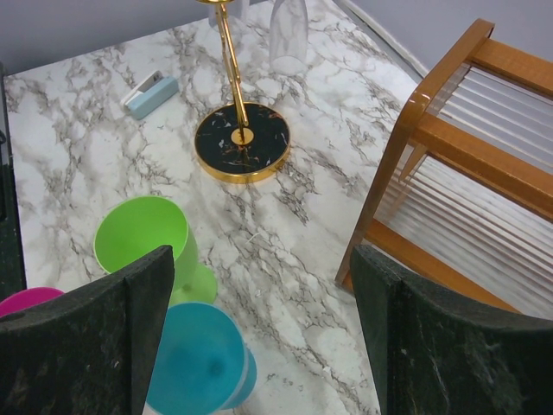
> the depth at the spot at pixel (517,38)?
19.0 in
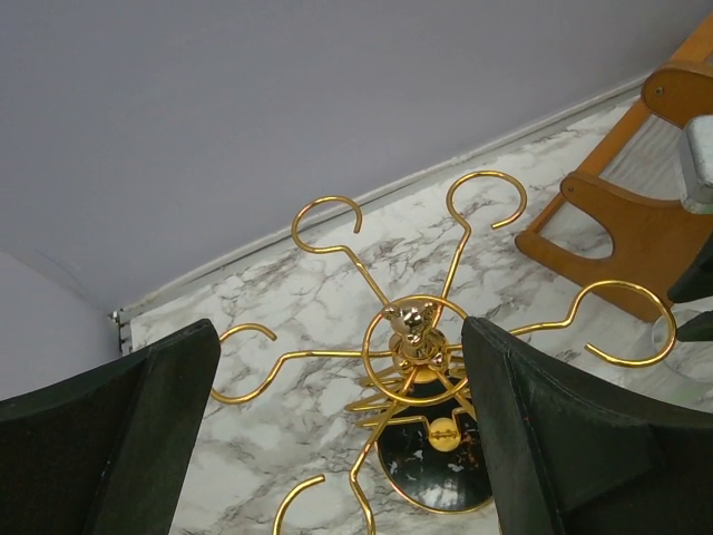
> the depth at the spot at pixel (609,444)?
2.5 in
